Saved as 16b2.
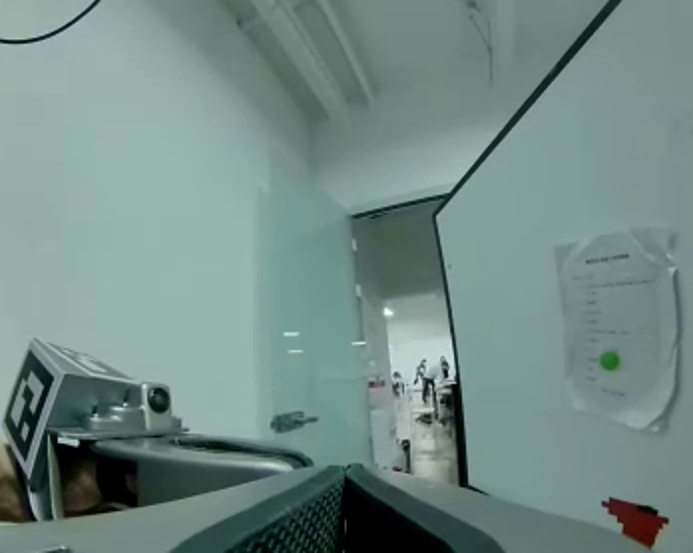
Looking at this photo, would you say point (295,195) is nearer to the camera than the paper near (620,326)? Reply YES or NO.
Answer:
NO.
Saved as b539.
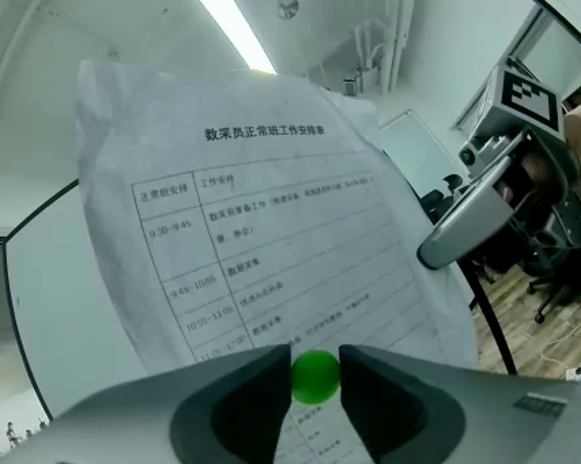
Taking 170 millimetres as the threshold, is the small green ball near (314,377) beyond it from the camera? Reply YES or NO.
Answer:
NO.
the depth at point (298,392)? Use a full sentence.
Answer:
The depth of point (298,392) is 94 millimetres.
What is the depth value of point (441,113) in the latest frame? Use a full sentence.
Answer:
From where the picture was taken, point (441,113) in the latest frame is about 2275 millimetres away.
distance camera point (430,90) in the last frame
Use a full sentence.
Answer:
The camera depth at point (430,90) in the last frame is 2155 millimetres.
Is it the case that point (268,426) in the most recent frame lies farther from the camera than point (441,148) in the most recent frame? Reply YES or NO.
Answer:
NO.
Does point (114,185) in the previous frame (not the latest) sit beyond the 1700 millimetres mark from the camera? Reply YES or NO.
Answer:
NO.
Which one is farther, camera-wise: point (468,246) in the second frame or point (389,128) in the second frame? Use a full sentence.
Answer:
Of point (468,246) in the second frame and point (389,128) in the second frame, the one farther from the camera is point (389,128) in the second frame.
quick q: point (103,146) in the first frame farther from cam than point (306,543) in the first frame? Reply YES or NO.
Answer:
YES.
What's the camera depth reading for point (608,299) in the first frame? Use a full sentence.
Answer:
Along the camera's viewing axis, point (608,299) in the first frame is 369 millimetres out.
